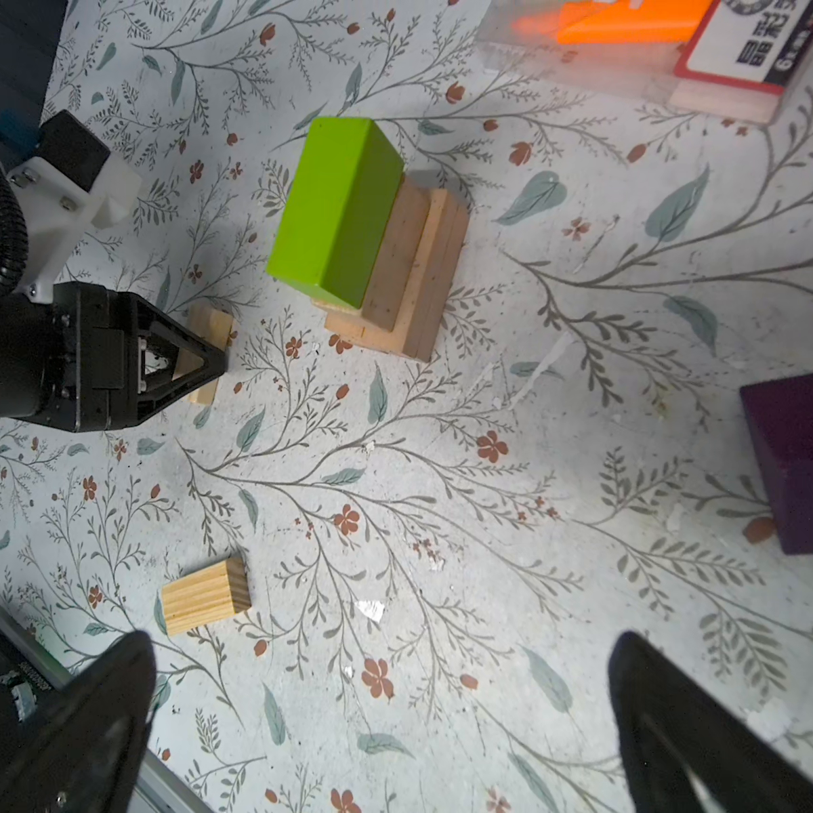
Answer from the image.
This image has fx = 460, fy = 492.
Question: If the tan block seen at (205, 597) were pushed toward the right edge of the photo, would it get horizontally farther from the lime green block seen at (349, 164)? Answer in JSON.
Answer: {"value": "no"}

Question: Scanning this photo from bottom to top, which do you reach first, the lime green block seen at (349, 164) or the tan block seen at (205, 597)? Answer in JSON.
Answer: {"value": "the tan block"}

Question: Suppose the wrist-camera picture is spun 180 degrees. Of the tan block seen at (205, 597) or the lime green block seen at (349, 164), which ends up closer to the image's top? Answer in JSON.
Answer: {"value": "the tan block"}

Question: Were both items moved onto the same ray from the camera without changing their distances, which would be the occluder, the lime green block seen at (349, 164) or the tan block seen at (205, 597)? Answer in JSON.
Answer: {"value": "the lime green block"}

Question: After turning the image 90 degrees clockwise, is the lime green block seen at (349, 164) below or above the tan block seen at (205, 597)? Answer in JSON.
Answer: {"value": "below"}

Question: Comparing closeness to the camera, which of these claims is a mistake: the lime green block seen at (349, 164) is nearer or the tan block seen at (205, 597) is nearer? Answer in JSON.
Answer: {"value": "the tan block is nearer"}

